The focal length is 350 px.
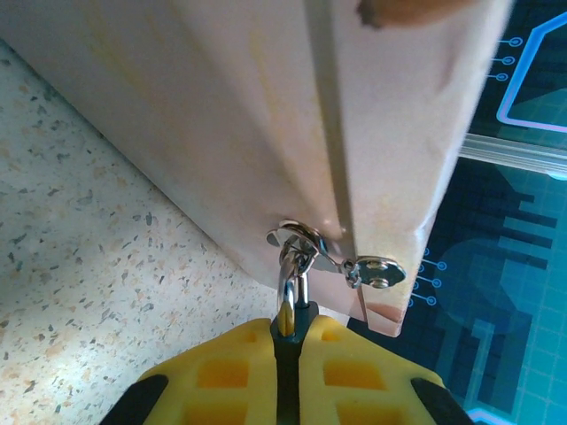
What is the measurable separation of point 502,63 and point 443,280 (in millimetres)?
404

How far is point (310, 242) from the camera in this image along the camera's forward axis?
0.290 feet

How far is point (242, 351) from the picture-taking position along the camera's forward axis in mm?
72

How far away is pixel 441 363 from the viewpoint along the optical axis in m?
0.637

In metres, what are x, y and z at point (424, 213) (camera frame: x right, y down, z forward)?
(0.027, 0.000, 0.065)

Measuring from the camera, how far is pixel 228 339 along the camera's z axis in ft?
0.252

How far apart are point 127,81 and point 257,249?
0.080 metres

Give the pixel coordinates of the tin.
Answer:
[222,133]

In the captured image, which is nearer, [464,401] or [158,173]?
[158,173]

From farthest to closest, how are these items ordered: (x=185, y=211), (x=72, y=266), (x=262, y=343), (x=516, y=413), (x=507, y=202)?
(x=507, y=202)
(x=516, y=413)
(x=185, y=211)
(x=72, y=266)
(x=262, y=343)

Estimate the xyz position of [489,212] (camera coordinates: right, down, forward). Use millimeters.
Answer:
(427, 2, 709)

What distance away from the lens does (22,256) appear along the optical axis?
0.294ft

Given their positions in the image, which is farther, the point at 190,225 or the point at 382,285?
the point at 190,225

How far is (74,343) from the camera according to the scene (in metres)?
0.111

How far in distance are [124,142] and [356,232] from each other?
6.7cm

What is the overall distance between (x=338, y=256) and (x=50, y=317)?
8.7 centimetres

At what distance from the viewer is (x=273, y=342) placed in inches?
3.00

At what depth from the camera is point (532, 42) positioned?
51.2cm
